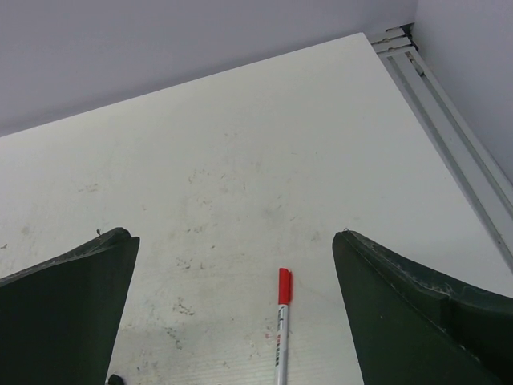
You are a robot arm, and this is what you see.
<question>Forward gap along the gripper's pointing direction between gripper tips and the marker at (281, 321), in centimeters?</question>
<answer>5.1 centimetres</answer>
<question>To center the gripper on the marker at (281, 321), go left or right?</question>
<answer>Right</answer>
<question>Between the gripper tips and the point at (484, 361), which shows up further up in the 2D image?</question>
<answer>The gripper tips</answer>
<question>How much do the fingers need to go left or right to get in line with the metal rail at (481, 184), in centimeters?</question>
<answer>29.3 centimetres right</answer>
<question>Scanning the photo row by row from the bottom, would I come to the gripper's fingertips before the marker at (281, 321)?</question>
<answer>No</answer>
